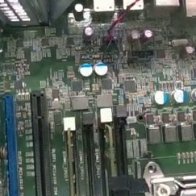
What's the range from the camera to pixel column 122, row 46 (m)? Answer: 0.204 m.
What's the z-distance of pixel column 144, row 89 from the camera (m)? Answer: 0.205 m.
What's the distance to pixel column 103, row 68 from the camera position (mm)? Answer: 195 mm.
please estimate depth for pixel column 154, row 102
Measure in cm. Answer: 20.5 cm.
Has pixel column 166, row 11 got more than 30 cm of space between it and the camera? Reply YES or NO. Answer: NO.
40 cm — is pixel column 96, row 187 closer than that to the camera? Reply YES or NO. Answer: YES.
